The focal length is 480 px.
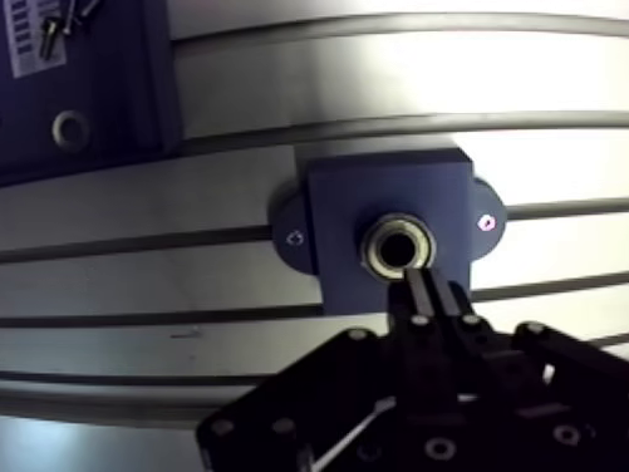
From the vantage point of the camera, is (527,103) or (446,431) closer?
(446,431)

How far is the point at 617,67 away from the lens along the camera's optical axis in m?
0.20

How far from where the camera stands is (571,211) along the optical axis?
0.24 m

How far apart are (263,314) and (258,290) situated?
1.9cm

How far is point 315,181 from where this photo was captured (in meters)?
0.21

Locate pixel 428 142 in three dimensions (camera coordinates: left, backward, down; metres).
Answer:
(-0.055, -0.226, -0.045)

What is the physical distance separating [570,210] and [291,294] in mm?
164

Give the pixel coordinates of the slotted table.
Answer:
[437, 77]

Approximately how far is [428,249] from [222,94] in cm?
12.1

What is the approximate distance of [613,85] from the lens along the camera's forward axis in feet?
0.68

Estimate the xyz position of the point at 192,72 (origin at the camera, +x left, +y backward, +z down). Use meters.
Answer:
(0.059, -0.216, -0.078)

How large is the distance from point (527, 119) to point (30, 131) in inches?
10.25

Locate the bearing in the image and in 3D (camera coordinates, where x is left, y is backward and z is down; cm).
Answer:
(397, 242), at (-3.8, -21.8, 0.3)

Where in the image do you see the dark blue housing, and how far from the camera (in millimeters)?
(337, 214), 217 millimeters

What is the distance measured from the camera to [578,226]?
242mm

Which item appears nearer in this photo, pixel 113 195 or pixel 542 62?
pixel 542 62

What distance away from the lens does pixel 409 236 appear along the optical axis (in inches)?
8.43

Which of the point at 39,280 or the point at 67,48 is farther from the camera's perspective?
the point at 39,280

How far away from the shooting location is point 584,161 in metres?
0.23

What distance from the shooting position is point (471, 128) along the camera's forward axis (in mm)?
228
